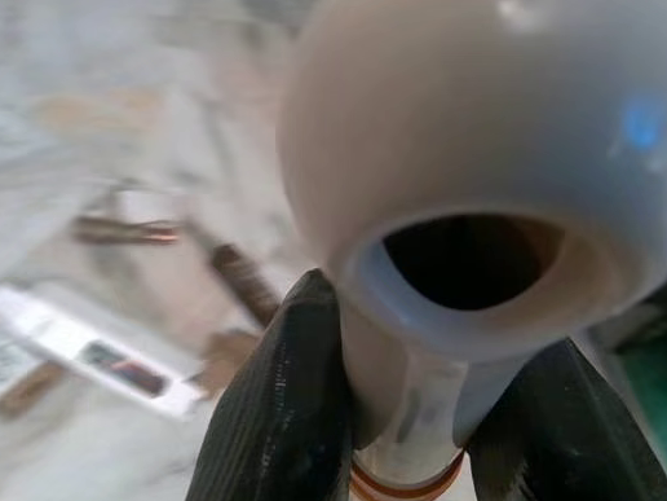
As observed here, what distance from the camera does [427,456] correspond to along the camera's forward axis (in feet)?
0.250

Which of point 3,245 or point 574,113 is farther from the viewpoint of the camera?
point 3,245

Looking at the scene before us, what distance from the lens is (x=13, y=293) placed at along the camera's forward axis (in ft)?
2.557

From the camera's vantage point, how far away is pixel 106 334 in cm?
79.6

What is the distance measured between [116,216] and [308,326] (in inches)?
36.20

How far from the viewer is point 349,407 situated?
66 millimetres

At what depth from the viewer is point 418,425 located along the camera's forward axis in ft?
0.218

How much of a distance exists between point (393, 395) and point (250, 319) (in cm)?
87.1

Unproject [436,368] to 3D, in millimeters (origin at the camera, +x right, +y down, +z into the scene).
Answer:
(11, 13, 57)

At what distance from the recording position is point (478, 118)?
49 mm

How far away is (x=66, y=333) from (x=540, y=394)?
80.4 cm

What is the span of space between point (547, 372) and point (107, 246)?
0.910 meters

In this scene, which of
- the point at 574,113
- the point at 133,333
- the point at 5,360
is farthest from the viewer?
the point at 133,333

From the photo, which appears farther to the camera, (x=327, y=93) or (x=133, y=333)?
(x=133, y=333)

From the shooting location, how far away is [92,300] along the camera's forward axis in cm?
82.7

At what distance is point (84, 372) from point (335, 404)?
77.8cm

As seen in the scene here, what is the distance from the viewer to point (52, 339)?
0.743 m

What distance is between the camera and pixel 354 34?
0.169 feet

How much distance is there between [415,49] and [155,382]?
809 millimetres

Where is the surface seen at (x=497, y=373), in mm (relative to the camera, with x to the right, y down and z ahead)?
(19, 14, 59)

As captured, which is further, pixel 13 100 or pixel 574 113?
pixel 13 100

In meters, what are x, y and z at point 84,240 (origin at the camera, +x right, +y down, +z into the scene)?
(-0.401, -0.017, 0.867)

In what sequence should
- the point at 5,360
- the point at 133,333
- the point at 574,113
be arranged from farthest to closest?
1. the point at 133,333
2. the point at 5,360
3. the point at 574,113
